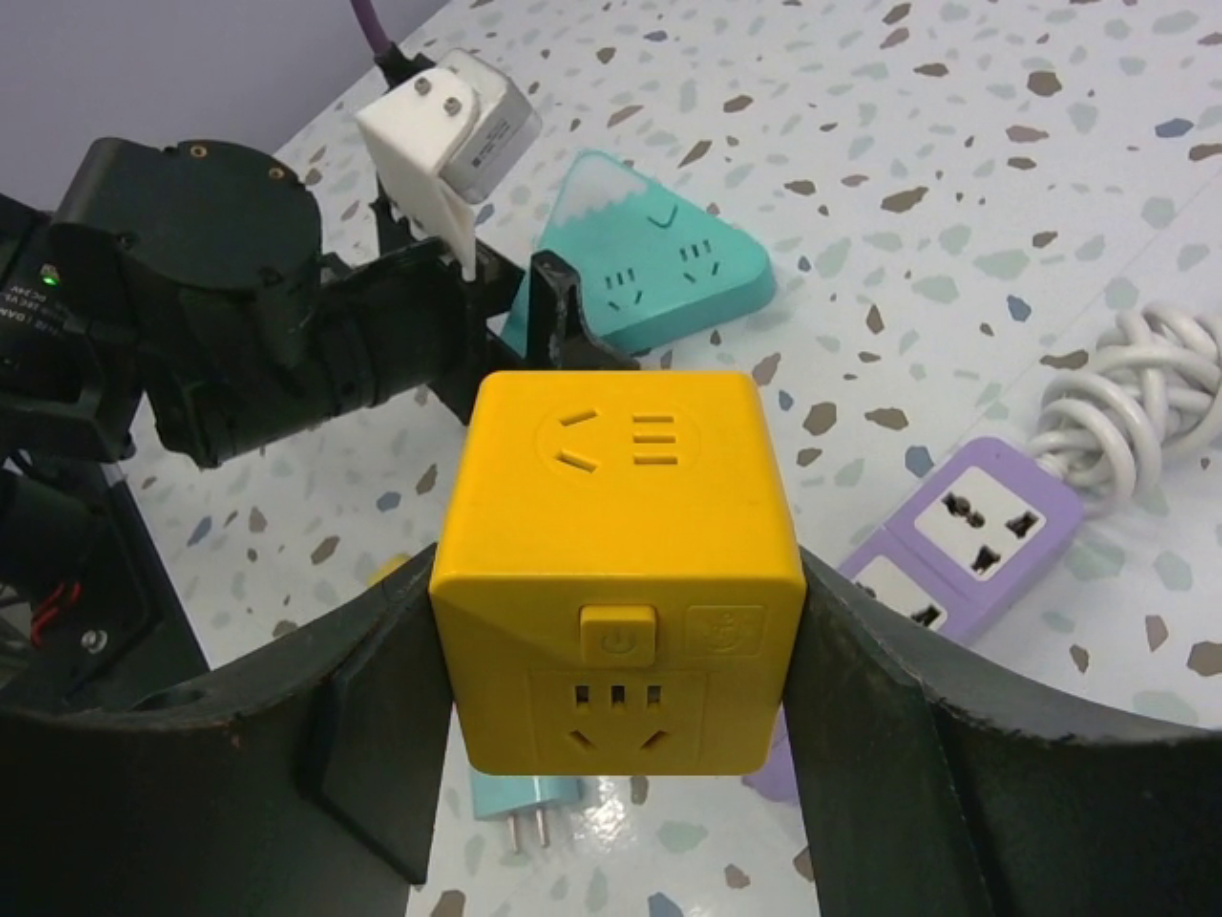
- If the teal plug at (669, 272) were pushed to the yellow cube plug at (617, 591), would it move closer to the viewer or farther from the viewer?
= closer
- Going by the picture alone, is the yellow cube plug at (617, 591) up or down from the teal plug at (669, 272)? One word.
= down
